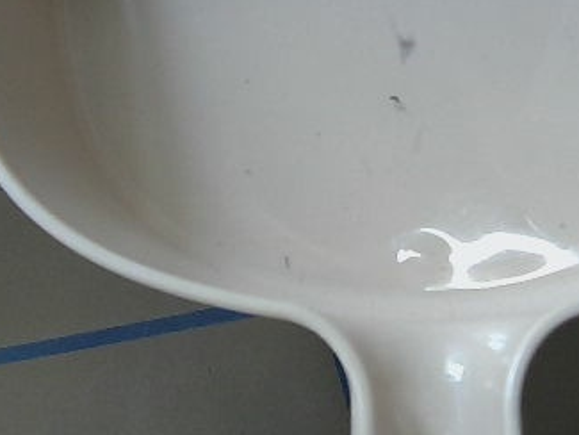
### If I'm looking through this camera, how far away is pixel (x=203, y=111)? Use a full sentence.
As far as I can tell, pixel (x=203, y=111) is 22.5 centimeters from the camera.

### How far from the camera would you say pixel (x=29, y=22) is? Use a full sentence.
Seen from the camera, pixel (x=29, y=22) lies at a depth of 22.7 centimeters.

### Distance of pixel (x=107, y=223) relative to pixel (x=547, y=357)? Use a full sentence.
Measured in 3D, the distance from pixel (x=547, y=357) to pixel (x=107, y=223) is 30.5 centimeters.

### Determine whether pixel (x=490, y=241) is located at a distance greater than 9 centimeters from the camera.
Yep

### Find the real distance, not the image one, between pixel (x=262, y=286) and pixel (x=29, y=22). Use a full sentence.
The actual distance between pixel (x=262, y=286) and pixel (x=29, y=22) is close to 9.6 centimeters.

### please estimate depth for pixel (x=107, y=223)
Use a full sentence.
From where the picture was taken, pixel (x=107, y=223) is about 20.3 centimeters away.

### For pixel (x=569, y=220) and pixel (x=547, y=357), which is farther from the camera? Use a full sentence.
In this photo, of pixel (x=569, y=220) and pixel (x=547, y=357), the more distant one is pixel (x=547, y=357).

### For this image, is pixel (x=262, y=286) less than 10 centimeters away from the camera?
Nope

